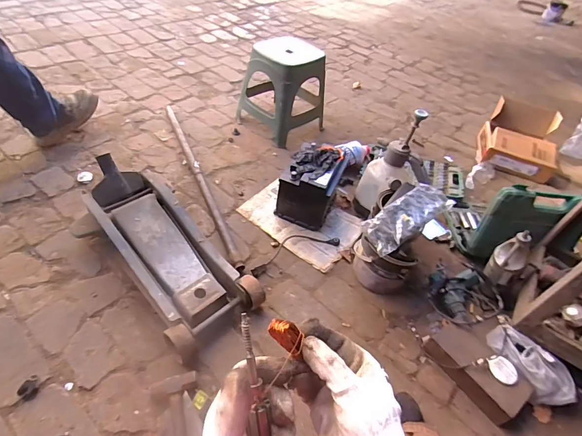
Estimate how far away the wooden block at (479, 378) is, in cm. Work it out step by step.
Edges: (439, 330), (520, 411)
Real span: about 29.0 cm
Span in the image = sqrt((520 - 439)^2 + (411 - 330)^2) = 115 px
Focal length: about 360 px
Distance = focal length * real span / span in the image = 360 * 29.0 / 115 = 90.8 cm
